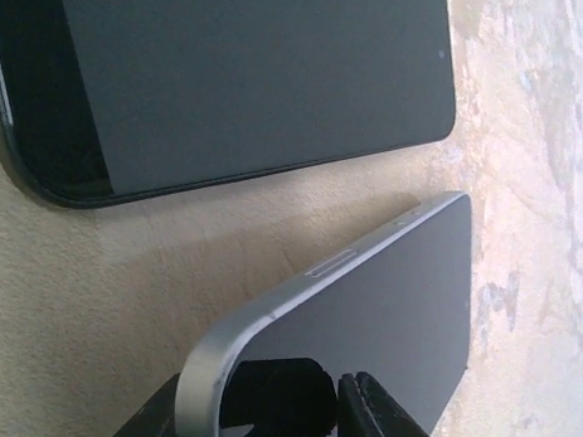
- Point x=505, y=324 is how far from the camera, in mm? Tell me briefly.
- 250 millimeters.
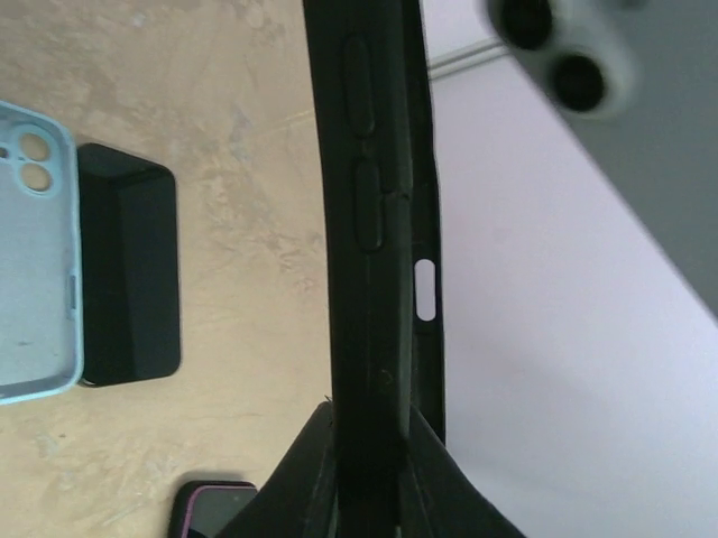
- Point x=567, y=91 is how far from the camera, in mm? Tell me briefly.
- 107 millimeters.
